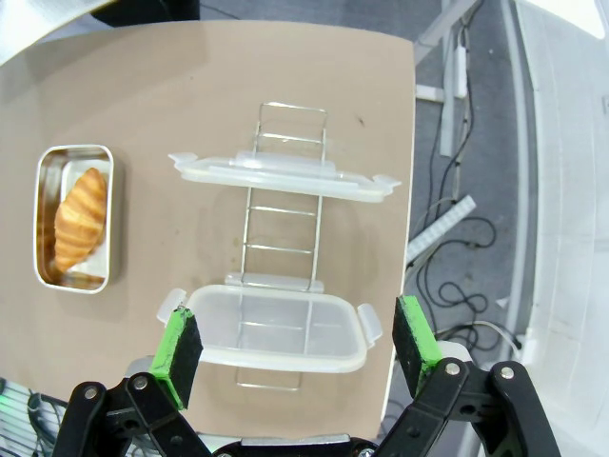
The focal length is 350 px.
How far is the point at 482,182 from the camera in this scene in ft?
5.01

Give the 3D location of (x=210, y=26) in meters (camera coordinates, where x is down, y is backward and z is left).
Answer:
(-0.310, -0.435, 0.146)

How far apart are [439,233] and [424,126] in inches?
20.23

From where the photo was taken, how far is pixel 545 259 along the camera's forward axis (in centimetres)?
146.4

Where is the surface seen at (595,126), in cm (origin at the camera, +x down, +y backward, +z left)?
(-46.8, -106.4, -123.6)

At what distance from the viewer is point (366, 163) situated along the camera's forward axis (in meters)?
0.44

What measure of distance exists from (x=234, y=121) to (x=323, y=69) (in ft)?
0.47

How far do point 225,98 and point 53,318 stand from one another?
1.383ft

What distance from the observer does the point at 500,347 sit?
151.2 centimetres

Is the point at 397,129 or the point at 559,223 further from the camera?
the point at 559,223

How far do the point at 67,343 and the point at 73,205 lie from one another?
0.21m

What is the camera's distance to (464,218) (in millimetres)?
1525

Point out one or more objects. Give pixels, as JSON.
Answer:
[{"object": "wire rack", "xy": [281, 249]}]

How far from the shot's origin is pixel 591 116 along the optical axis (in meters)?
1.08

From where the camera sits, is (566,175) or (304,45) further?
(566,175)

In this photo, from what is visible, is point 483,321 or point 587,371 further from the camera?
point 483,321

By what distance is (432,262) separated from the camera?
1526 mm

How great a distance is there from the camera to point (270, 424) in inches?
17.00
